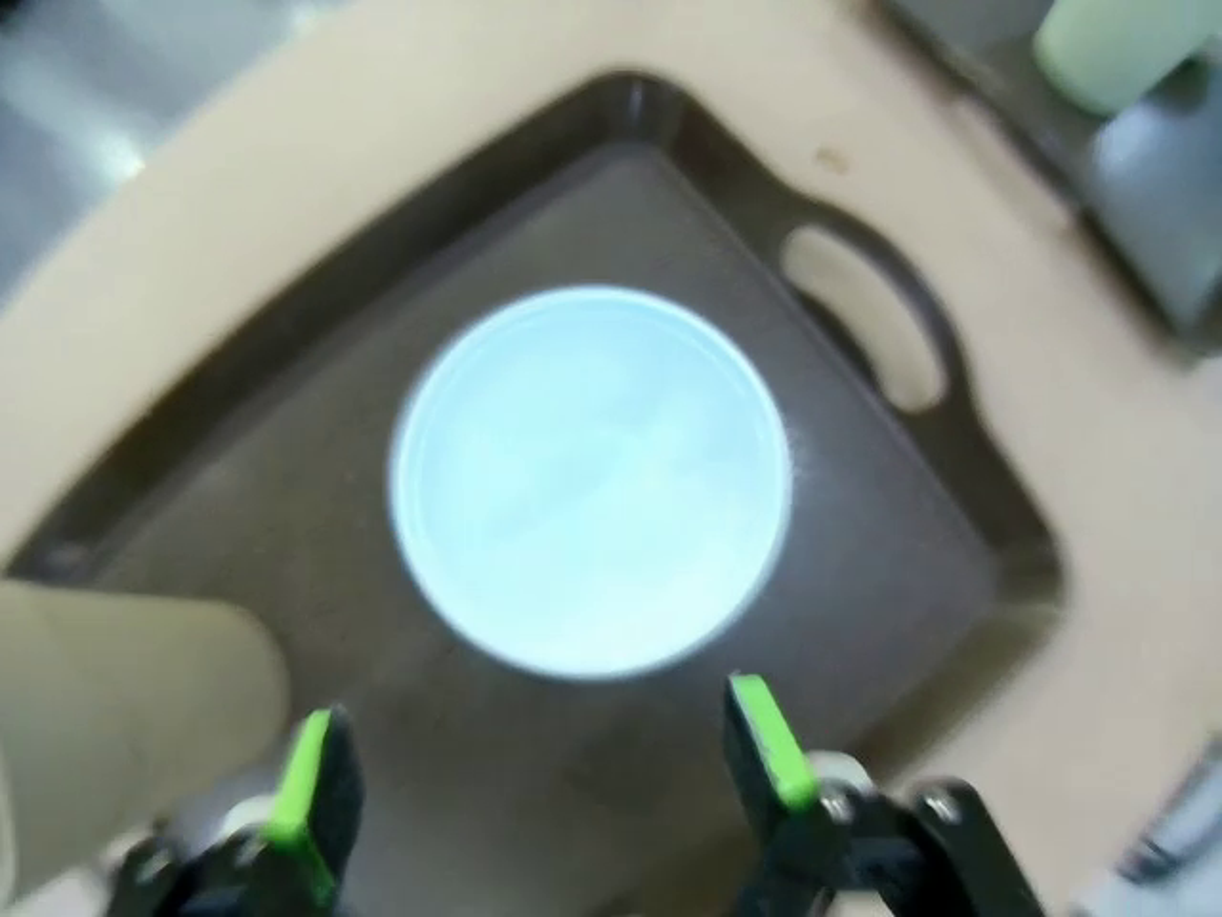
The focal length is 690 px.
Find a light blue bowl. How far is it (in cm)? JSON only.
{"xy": [592, 486], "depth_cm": 20.0}
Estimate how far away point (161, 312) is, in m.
0.27
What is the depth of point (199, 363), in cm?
23.6
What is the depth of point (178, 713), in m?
0.16
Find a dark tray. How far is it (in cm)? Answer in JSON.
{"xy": [548, 791], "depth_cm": 24.1}
